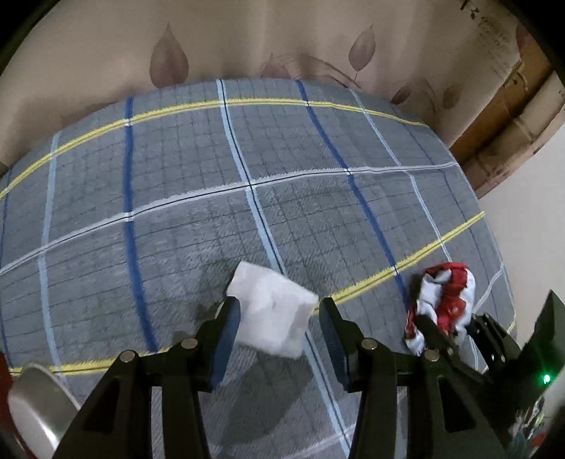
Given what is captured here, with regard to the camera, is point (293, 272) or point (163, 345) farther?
point (293, 272)

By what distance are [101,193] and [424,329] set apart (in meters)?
0.307

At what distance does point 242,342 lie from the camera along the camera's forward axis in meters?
0.129

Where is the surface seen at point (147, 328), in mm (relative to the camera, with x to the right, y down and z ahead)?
(-88, 57, 118)

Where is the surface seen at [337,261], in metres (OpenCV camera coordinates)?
(0.046, 0.015, 0.168)

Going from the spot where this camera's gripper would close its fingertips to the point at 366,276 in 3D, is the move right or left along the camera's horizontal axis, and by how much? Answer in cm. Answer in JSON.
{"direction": "right", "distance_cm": 7.4}

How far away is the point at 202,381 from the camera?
62 millimetres

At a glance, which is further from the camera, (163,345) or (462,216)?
(462,216)

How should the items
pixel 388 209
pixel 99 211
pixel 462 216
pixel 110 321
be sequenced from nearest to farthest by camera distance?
pixel 110 321 → pixel 99 211 → pixel 388 209 → pixel 462 216

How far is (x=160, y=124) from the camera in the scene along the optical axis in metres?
0.168

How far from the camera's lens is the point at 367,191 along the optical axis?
0.672 feet

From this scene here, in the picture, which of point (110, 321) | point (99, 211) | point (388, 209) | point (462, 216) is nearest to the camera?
point (110, 321)

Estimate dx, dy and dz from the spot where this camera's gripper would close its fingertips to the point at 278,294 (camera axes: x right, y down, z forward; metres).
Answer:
(0.000, -0.001, 0.008)

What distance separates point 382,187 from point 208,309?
210 mm

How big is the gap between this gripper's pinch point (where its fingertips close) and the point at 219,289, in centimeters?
4.1

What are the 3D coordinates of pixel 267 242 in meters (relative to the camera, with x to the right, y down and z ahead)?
(-0.008, 0.000, 0.161)

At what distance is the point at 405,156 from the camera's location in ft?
0.837

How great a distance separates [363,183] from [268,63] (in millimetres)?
191

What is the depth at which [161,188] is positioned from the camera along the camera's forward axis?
154 millimetres

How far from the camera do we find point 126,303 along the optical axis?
0.120 metres

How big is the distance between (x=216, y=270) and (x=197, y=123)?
146 millimetres

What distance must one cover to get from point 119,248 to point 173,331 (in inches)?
2.91

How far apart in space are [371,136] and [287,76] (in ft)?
0.460

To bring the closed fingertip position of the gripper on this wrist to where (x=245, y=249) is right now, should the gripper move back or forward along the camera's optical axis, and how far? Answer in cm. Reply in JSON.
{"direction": "forward", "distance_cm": 2.4}

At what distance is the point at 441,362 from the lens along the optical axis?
57 mm

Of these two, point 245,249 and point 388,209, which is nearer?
point 245,249

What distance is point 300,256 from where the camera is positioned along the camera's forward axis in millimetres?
162
